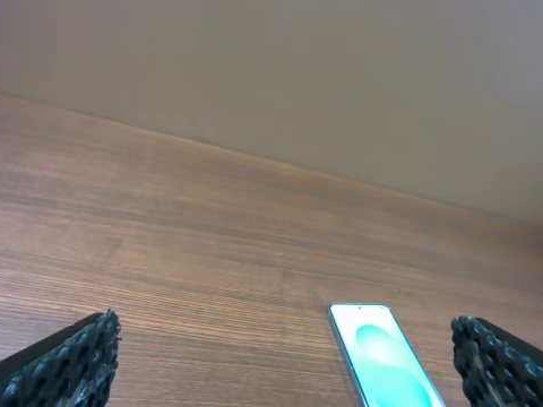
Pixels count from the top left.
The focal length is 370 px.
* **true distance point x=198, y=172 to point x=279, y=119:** 0.17 m.
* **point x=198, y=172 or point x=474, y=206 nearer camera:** Point x=198, y=172.
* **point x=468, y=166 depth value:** 0.65 m.
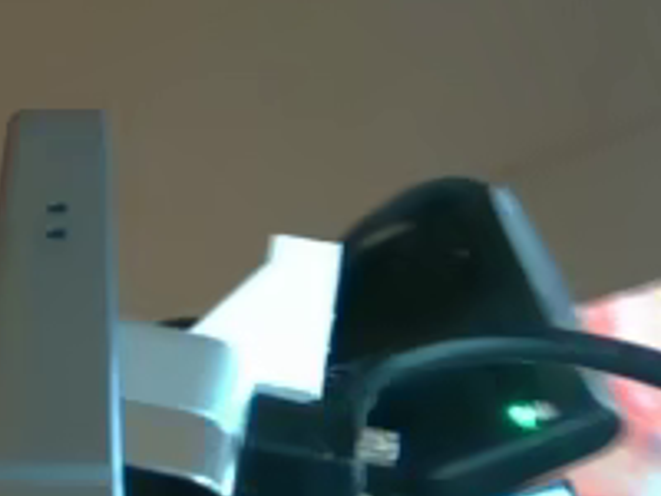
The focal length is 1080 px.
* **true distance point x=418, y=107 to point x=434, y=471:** 0.73 m.
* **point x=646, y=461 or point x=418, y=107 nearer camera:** Point x=418, y=107.
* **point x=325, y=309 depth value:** 0.17 m.
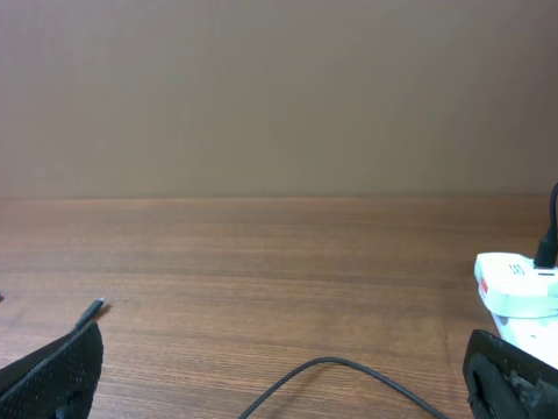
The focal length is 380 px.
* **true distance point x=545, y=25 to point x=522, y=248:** 0.29 m.
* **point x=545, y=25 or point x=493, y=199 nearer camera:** Point x=545, y=25.
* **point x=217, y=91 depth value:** 0.59 m.
